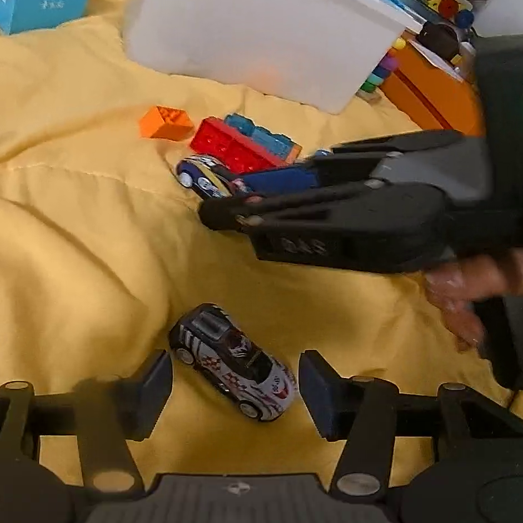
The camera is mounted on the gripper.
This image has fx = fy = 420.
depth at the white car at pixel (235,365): 163 millimetres
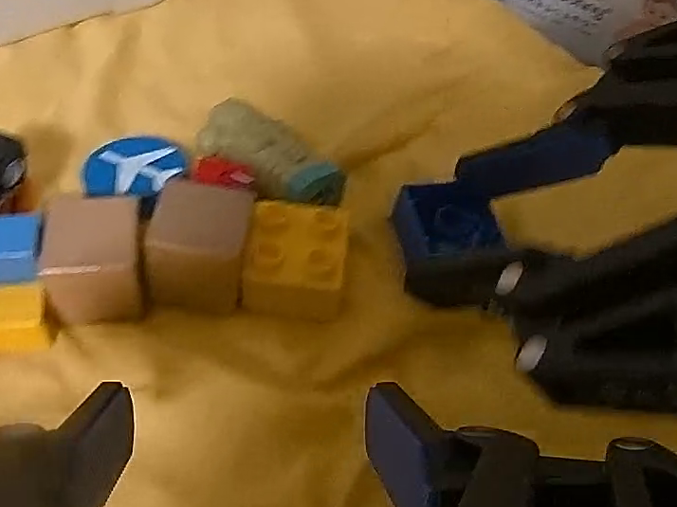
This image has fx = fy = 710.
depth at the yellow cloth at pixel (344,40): 308 millimetres
